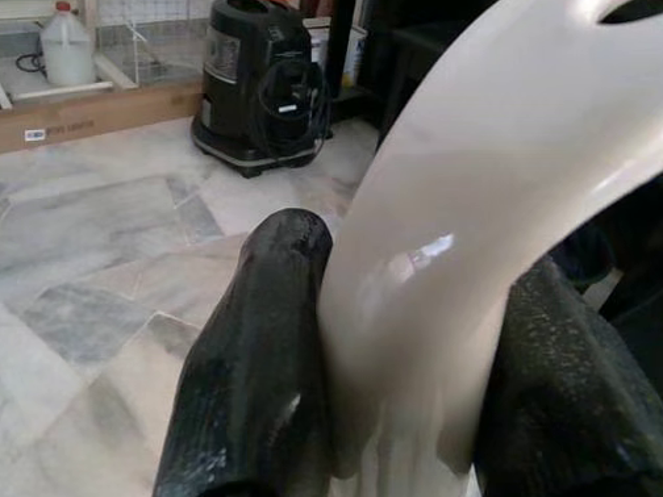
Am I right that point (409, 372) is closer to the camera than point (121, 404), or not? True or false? True
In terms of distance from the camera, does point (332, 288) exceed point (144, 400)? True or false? False
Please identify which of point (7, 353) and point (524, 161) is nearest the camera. Point (524, 161)
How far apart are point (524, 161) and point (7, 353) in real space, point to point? 100.4cm
